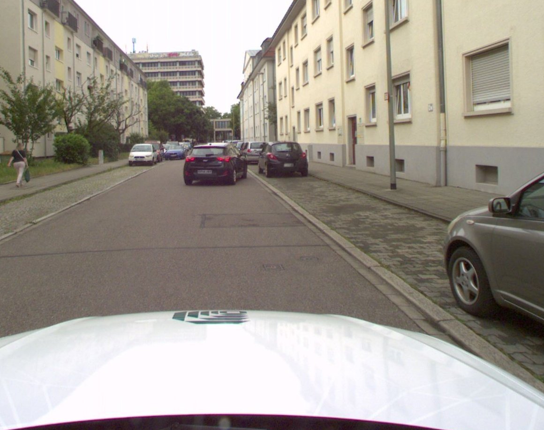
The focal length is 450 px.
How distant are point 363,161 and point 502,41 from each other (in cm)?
882

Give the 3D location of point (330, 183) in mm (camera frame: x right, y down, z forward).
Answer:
(1813, -1067, 15416)

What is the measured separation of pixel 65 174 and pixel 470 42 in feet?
59.2

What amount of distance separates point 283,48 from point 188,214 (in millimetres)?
31013

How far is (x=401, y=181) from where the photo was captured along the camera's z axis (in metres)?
14.3

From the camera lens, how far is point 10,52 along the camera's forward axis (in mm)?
27587

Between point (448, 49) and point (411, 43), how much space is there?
1.76 m

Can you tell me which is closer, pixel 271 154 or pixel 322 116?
pixel 271 154

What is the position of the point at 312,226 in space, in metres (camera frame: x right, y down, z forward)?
(0.62, 0.16, 8.15)

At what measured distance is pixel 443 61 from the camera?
12.5 m

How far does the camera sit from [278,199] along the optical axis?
1164cm

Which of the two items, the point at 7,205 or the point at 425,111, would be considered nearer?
the point at 7,205

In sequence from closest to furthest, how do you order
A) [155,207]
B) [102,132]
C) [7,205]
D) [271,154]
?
[155,207], [7,205], [271,154], [102,132]

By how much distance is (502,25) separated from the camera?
33.2ft

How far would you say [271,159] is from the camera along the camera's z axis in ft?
60.1

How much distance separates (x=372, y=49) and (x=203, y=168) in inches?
309

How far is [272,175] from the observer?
1961 centimetres

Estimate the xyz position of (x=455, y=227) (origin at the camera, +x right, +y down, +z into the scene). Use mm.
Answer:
(1579, 72, 4415)

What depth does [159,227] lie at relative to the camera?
26.4 feet

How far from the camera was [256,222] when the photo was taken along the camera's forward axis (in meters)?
8.59

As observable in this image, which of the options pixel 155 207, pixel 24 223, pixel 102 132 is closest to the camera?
pixel 24 223

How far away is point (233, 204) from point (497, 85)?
6499mm

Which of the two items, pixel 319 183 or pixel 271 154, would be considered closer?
pixel 319 183
